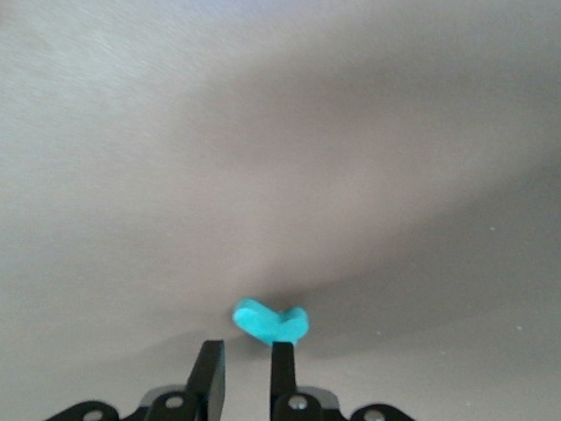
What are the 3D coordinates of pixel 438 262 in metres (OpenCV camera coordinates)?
(0.057, 0.019, 0.165)

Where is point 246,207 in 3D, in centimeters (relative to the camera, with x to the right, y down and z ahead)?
(-1.2, -0.1, 16.1)

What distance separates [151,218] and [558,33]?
147 mm

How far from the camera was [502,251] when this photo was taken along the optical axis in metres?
0.163

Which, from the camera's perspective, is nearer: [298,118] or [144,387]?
[298,118]

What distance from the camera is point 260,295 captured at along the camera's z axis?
0.563 ft

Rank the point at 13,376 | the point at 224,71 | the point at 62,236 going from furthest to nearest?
1. the point at 13,376
2. the point at 62,236
3. the point at 224,71

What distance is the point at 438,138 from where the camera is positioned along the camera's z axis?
0.152m

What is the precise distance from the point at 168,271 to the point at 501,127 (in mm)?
127

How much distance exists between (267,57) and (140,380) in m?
0.136

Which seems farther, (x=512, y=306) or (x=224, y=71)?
(x=512, y=306)

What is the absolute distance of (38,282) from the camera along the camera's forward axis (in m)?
0.173

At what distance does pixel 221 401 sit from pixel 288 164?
0.089 metres

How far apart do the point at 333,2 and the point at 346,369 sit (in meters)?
0.134

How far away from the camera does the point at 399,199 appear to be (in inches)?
6.24

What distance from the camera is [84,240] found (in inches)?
6.58

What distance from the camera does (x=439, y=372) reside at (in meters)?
0.180

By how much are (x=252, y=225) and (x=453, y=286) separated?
0.077 meters

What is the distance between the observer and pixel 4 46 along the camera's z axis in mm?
147

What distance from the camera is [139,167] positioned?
0.158 m

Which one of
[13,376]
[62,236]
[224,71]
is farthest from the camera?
[13,376]

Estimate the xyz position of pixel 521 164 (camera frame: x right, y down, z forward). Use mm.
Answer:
(82, -16, 153)

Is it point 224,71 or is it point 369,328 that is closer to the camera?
point 224,71
